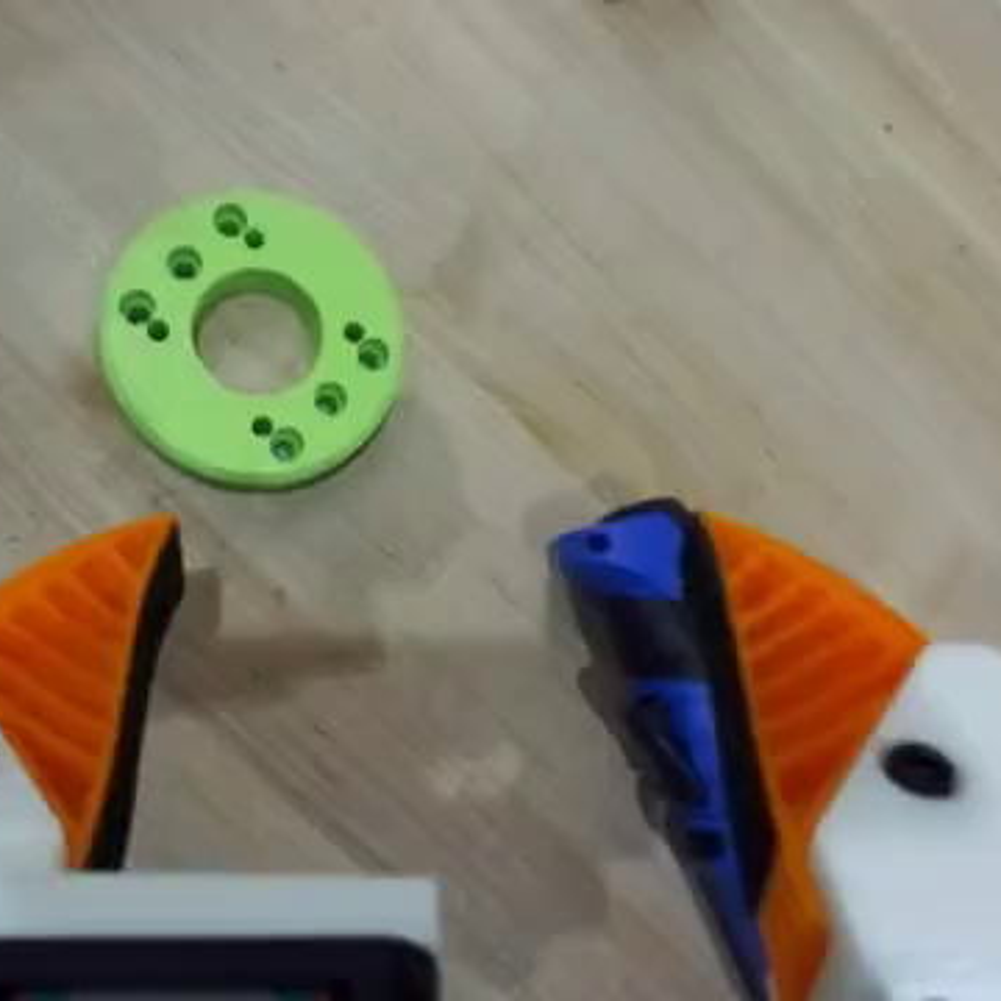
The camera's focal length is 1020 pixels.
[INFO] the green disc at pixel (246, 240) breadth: 8.6 centimeters
